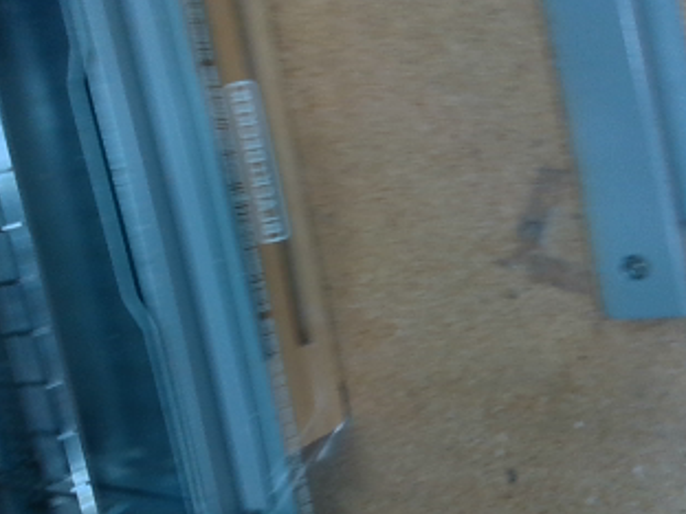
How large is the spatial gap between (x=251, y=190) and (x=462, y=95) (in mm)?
89

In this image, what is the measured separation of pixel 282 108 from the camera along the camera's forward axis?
1.028 ft

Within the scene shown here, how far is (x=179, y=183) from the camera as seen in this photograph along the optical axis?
0.263 m

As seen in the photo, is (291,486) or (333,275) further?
(333,275)

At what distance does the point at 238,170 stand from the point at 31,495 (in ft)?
0.670

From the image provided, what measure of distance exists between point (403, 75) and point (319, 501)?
216 mm

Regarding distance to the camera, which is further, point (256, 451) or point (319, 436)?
point (319, 436)

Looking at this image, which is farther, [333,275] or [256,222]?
[333,275]

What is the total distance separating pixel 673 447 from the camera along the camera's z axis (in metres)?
0.237

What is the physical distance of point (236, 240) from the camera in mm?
262

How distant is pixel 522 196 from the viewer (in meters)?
0.254

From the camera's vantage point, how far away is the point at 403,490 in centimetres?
31.3

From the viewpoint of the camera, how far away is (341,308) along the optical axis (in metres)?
0.317

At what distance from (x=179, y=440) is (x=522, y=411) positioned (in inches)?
5.37

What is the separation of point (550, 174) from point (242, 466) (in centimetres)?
16.4

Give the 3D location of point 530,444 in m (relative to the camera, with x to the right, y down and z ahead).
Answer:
(0.075, 0.075, 0.270)

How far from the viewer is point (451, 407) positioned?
28.9 centimetres

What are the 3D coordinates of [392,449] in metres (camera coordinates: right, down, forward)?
(0.023, 0.089, 0.313)

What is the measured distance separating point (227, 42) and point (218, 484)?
0.182 m

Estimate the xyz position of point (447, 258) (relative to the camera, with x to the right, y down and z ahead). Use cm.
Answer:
(4.3, 0.0, 27.8)

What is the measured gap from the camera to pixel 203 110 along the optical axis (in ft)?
0.853
